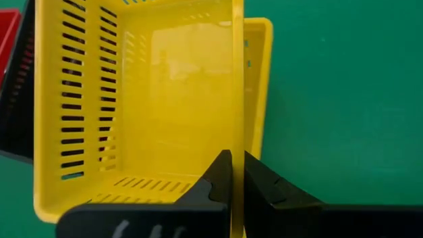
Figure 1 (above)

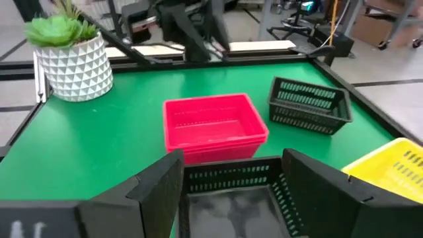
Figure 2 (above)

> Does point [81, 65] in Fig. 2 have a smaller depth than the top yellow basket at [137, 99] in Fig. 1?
No.
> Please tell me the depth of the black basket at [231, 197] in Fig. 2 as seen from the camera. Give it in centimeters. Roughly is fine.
Around 31 cm.
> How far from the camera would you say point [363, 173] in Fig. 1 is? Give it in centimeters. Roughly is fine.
Around 18 cm.
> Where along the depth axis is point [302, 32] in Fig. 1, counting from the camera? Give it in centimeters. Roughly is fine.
Around 23 cm.
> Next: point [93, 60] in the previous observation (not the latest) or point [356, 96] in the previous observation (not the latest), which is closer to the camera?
Point [93, 60] in the previous observation (not the latest).
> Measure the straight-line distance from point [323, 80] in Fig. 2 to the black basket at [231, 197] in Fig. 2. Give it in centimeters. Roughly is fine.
Around 45 cm.
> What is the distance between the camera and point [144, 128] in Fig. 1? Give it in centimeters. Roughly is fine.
Around 16 cm.
